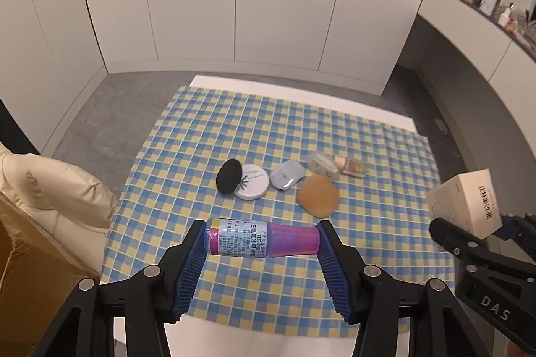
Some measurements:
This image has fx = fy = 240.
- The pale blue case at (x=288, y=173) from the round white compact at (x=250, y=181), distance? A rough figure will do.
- Close to 6 centimeters.
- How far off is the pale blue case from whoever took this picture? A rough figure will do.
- The pale blue case sits about 37 centimeters away.
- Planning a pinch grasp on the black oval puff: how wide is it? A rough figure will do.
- Close to 5 centimeters.
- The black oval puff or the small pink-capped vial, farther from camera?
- The small pink-capped vial is the farther one.
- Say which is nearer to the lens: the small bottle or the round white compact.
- The small bottle, it seems.
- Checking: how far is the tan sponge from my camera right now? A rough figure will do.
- I'd say 34 centimeters.
